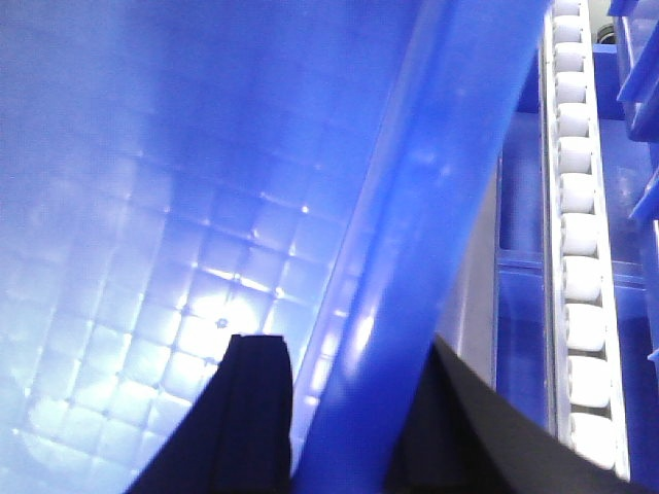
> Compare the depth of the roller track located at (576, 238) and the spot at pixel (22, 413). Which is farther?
roller track located at (576, 238)
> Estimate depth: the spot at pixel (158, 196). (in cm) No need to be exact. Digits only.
26
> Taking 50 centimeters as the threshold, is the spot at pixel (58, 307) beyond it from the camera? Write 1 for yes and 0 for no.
0
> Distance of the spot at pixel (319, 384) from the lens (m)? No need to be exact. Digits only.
0.24
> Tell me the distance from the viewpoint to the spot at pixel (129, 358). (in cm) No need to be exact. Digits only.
26
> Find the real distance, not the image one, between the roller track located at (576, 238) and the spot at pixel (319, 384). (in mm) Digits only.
232
